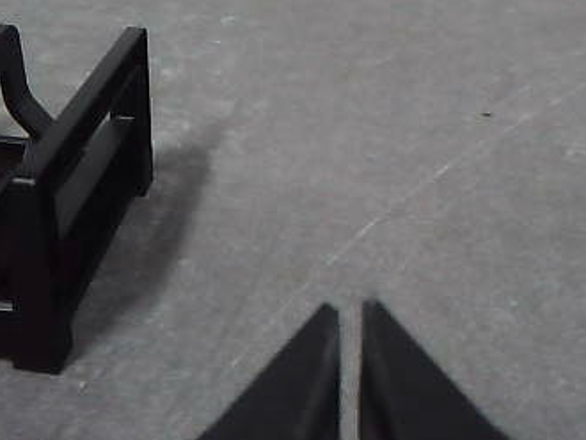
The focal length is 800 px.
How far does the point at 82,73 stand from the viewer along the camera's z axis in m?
0.461

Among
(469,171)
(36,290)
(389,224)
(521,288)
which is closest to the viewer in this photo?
(36,290)

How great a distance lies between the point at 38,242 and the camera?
253mm

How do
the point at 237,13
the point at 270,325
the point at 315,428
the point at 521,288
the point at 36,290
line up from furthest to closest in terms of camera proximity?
the point at 237,13, the point at 521,288, the point at 270,325, the point at 36,290, the point at 315,428

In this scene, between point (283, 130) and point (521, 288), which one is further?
point (283, 130)

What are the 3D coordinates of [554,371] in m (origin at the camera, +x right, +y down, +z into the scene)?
(0.097, 0.056, 0.297)

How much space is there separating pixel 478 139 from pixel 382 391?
0.353 m

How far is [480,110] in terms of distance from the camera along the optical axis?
1.491ft

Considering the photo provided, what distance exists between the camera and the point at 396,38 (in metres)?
0.533

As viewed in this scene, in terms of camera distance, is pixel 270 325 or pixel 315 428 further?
pixel 270 325

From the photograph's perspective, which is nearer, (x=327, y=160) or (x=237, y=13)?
(x=327, y=160)

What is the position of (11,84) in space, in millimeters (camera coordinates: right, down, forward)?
(-116, -57, 337)

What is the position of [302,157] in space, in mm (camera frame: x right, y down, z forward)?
(5, -32, 405)

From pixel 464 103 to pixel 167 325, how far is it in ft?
0.783

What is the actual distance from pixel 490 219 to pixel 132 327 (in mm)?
169

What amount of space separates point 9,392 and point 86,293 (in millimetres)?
50

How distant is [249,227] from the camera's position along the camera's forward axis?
35.6 centimetres

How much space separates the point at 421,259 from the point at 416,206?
0.039m

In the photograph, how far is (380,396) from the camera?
0.095 meters

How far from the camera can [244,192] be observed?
1.237 ft

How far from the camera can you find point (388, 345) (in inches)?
4.15

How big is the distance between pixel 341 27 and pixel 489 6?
131 mm

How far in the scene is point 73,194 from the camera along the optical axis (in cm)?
29.4
